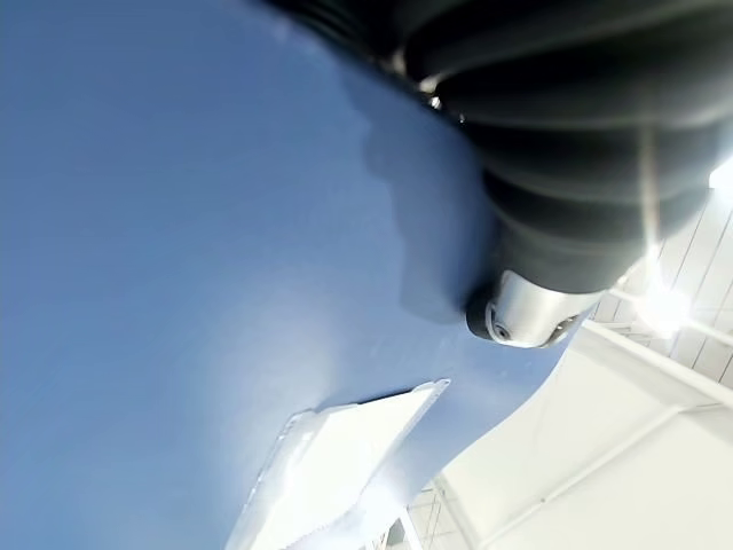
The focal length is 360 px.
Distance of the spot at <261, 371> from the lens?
0.086 meters
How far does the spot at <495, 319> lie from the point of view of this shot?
0.108 meters
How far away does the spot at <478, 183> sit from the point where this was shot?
0.088 meters
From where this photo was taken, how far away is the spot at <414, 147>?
0.072 meters
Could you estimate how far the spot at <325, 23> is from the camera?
0.056 meters
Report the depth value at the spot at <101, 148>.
0.049 meters
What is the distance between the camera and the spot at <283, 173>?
0.061 meters
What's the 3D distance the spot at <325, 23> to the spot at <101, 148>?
0.038 meters
